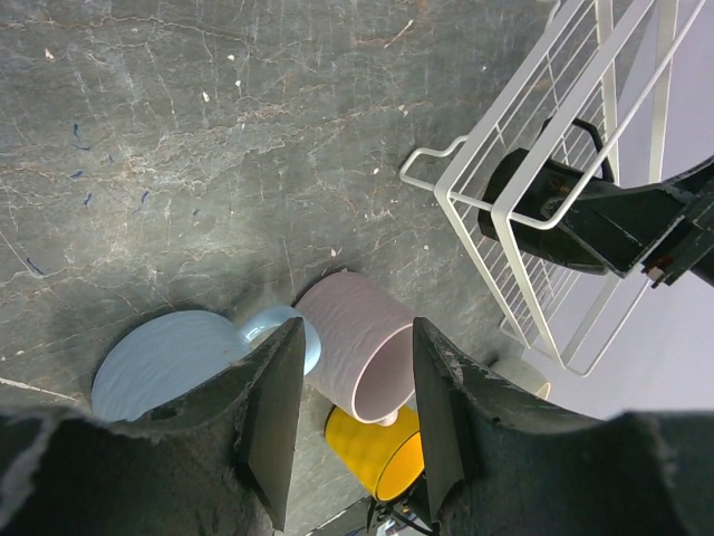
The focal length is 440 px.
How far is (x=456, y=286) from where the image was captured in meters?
0.529

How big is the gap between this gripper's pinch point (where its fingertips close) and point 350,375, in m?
0.167

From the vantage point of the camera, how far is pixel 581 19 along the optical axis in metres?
0.480

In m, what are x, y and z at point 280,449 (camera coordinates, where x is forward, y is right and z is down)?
(0.101, -0.019, 0.042)

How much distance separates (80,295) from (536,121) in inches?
18.92

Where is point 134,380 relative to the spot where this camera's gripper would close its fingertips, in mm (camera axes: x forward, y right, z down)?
(92, -126, 44)

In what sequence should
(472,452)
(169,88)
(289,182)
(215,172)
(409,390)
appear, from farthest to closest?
(409,390) → (289,182) → (215,172) → (169,88) → (472,452)

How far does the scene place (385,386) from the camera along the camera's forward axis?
0.376 meters

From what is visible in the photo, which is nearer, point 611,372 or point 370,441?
point 370,441

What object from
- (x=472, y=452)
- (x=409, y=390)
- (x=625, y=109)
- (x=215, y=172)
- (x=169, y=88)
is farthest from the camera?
(x=625, y=109)

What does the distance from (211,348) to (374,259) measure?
185 mm

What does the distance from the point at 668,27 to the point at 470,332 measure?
397 mm

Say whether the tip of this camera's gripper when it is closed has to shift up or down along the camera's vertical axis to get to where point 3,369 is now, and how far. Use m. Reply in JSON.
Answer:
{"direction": "down", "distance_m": 0.034}

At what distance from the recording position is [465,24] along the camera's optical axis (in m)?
0.360

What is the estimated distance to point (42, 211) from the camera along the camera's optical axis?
0.211 m

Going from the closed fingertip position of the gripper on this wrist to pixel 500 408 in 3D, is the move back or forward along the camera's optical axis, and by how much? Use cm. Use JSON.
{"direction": "back", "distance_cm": 7.5}

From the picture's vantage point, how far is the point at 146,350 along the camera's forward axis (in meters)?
0.252

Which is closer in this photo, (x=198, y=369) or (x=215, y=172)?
(x=198, y=369)

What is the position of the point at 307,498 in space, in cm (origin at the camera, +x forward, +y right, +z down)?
(49.0, -6.4, 26.2)

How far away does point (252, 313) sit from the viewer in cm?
32.8

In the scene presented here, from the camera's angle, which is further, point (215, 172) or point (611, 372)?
point (611, 372)

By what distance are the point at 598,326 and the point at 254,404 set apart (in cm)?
80.4

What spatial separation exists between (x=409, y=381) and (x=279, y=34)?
0.277m

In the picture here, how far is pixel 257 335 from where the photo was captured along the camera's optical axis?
31.0cm

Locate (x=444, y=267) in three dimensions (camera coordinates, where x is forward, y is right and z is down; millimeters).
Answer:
(493, 91, 0)

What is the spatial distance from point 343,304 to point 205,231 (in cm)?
11.5

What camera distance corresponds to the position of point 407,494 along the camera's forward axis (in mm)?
641
